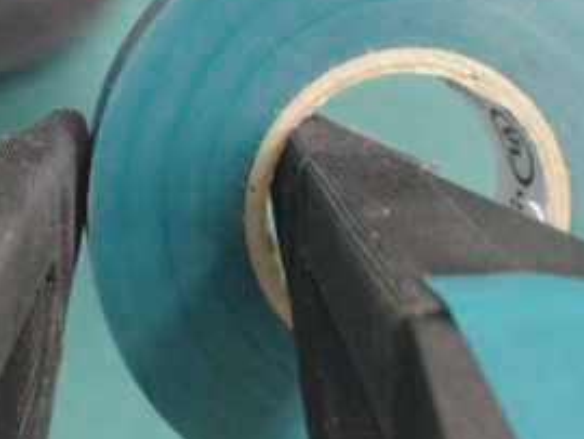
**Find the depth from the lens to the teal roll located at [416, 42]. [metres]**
About 0.139 metres.

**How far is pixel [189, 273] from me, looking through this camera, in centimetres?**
About 14.1 centimetres.

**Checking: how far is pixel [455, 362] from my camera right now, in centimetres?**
About 8.5 centimetres.

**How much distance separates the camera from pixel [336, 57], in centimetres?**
About 13.9 centimetres.

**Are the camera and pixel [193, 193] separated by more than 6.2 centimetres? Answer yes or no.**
Yes.

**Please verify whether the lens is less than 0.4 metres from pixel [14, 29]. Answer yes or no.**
Yes.

